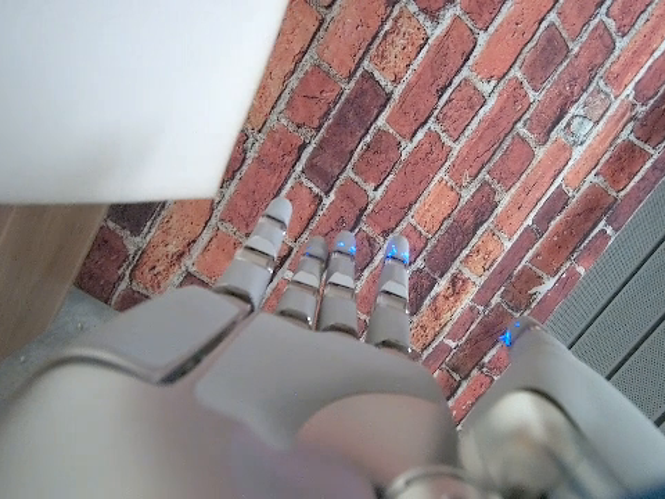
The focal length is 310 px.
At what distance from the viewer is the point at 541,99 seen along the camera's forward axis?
50.8cm

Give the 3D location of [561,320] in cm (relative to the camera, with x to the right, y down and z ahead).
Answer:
(106.3, 30.6, 129.7)

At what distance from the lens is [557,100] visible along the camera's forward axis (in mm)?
510

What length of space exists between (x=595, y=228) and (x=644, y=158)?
14.7 cm

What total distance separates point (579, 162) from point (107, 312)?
2.962ft

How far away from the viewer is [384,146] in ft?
1.711

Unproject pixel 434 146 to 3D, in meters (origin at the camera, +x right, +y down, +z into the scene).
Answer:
(0.179, -0.165, 0.523)

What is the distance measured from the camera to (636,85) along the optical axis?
0.513m

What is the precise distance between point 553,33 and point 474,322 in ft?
1.651

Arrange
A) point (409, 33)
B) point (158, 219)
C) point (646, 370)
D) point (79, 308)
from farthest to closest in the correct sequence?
point (646, 370) → point (79, 308) → point (158, 219) → point (409, 33)

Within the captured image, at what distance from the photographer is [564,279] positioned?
0.589m

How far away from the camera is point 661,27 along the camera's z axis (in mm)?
488

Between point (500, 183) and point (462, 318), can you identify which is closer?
point (500, 183)

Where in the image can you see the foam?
(86, 83)

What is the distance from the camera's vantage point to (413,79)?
1.619 ft

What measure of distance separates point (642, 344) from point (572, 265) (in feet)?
2.656

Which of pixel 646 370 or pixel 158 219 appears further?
pixel 646 370

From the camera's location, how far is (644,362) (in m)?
0.957
